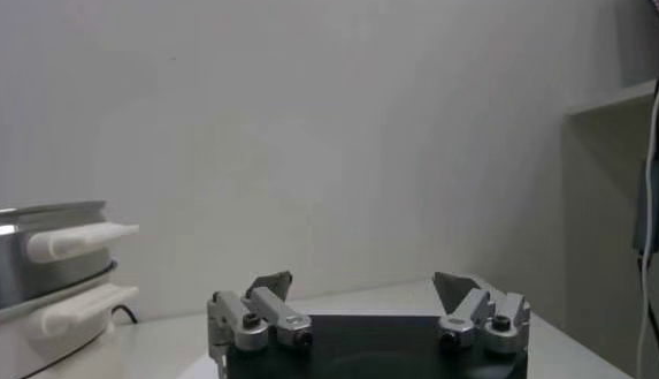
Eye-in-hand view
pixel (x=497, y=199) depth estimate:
67.1 centimetres
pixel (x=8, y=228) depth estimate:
29.9 centimetres
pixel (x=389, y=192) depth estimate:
67.3 centimetres
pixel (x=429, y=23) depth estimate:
66.0 centimetres
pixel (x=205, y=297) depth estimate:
68.5 centimetres
